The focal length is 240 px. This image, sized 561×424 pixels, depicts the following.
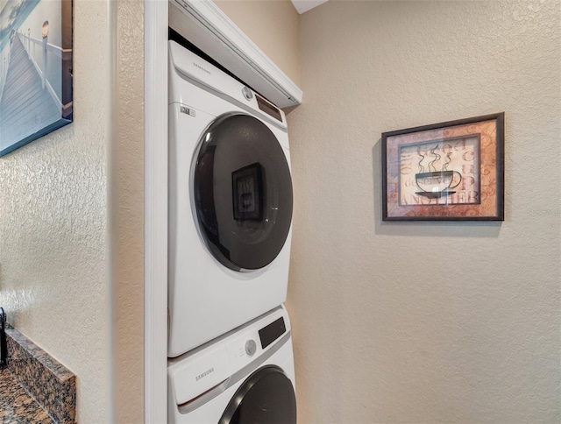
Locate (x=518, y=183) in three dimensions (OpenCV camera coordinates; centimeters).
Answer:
(89, -11, 87)

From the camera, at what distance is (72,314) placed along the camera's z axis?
23.6 inches

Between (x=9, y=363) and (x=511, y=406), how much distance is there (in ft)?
6.12

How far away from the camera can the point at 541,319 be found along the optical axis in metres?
0.84

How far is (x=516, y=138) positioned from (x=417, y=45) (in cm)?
57

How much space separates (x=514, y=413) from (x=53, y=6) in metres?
1.99

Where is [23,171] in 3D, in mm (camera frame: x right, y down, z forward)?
(-877, -139, 801)

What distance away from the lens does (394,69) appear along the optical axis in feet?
3.59

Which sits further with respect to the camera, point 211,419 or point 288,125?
point 288,125

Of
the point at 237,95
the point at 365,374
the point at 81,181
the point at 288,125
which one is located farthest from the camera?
the point at 288,125

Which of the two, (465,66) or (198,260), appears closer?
(198,260)

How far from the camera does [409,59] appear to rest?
106 centimetres

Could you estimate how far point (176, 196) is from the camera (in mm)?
615

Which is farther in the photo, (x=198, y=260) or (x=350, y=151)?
(x=350, y=151)

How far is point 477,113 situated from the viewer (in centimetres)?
94

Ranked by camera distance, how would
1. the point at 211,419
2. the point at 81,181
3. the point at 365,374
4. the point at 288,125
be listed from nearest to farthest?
the point at 81,181, the point at 211,419, the point at 365,374, the point at 288,125

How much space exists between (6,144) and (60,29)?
0.54 m

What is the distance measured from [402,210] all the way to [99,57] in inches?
45.1

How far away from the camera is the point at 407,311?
106cm

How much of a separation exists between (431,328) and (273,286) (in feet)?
2.32

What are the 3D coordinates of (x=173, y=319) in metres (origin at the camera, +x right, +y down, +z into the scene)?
(-0.28, 0.28, 0.60)

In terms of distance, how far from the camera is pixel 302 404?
1311 millimetres

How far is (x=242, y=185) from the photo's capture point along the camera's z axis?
0.78m
